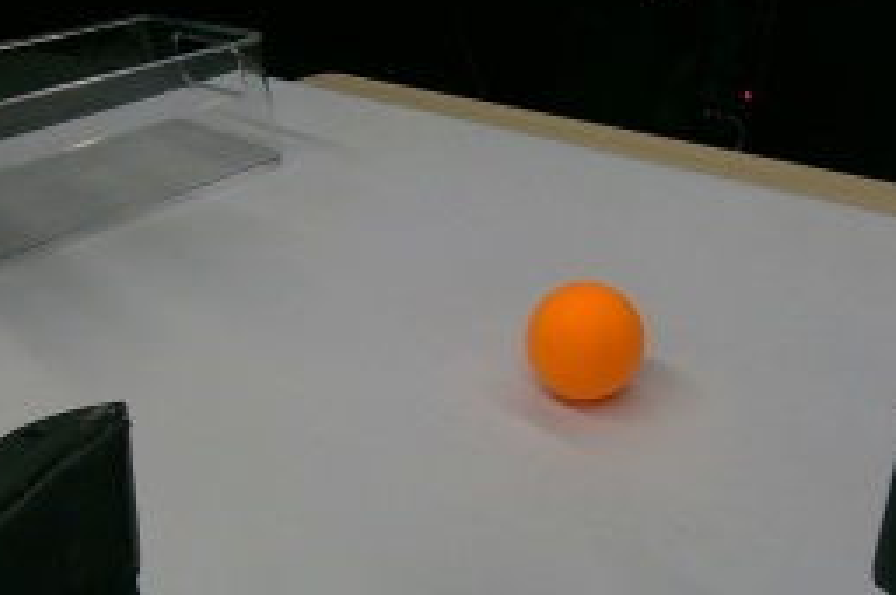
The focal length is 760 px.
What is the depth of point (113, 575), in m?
0.082
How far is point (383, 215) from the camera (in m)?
0.417
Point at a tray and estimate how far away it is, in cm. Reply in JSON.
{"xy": [5, 145], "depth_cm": 37.1}
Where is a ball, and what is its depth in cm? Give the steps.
Pixel: (586, 341)
Edges: (586, 281), (586, 404)
Size in pixels = 404 − 281 = 123 px
Actual size ≈ 4.2 cm
Depth = focal length × actual size / size in pixels = 760 × 4.2 / 123 = 26.0 cm
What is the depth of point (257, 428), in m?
0.273
